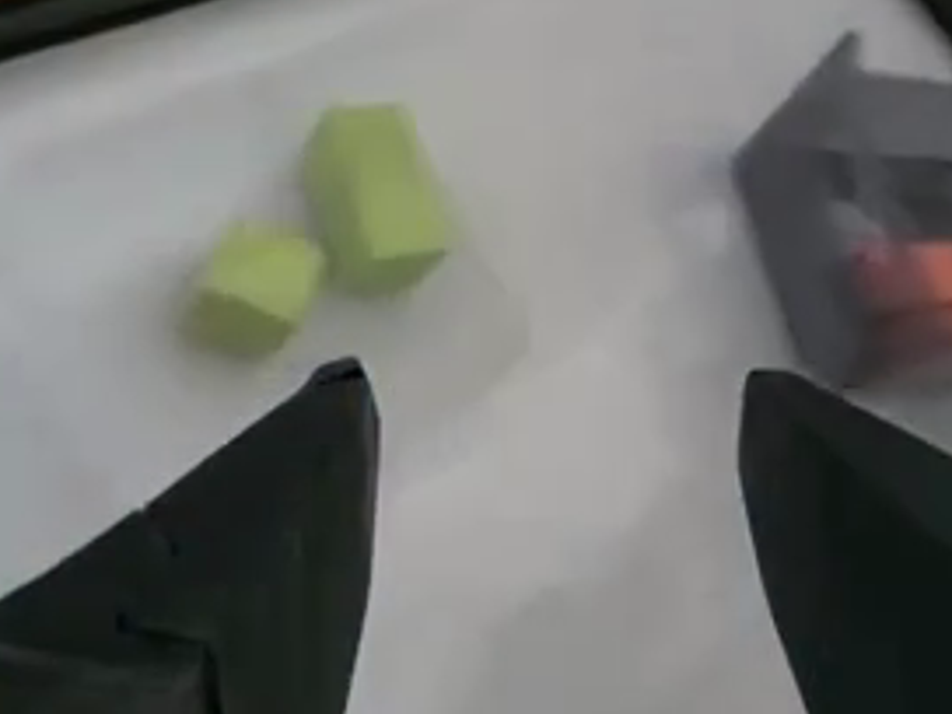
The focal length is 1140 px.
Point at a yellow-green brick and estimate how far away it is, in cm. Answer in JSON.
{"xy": [369, 176], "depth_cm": 38.8}
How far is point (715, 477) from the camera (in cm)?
43.0
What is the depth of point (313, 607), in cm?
7.8
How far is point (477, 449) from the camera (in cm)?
39.1
